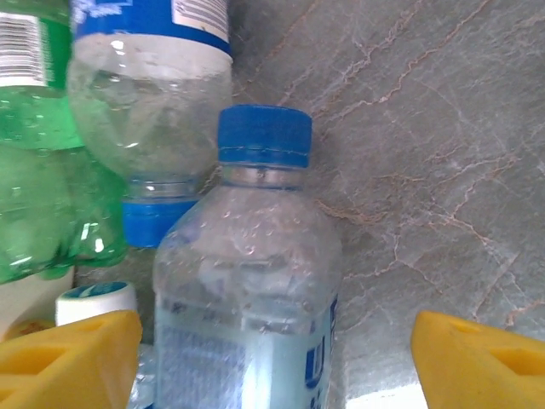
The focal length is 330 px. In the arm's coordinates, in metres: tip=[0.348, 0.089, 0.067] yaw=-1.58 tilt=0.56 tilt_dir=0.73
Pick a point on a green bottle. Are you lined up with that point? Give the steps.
Green bottle: at (60, 196)
Going straight down, the gripper lands at: (277, 327)
Gap right in the image ≈ -0.088 m
Gap up in the image ≈ 0.035 m
Image right, in the arm's axes = (cos(yaw), sin(yaw)) = (cos(-1.58), sin(-1.58)) = (-0.009, -1.000)
Image up, in the arm's axes = (-sin(yaw), cos(yaw)) = (1.000, -0.009)
Move = gap right × image right + gap up × image up = -0.088 × (-0.009, -1.000) + 0.035 × (1.000, -0.009) = (0.036, 0.088) m
New position = tip + move = (0.348, 0.089) + (0.036, 0.088) = (0.384, 0.177) m
Distance to move = √(0.036² + 0.088²) = 0.095 m
Lined up (within 0.02 m)? 0.095 ≥ 0.02, so no
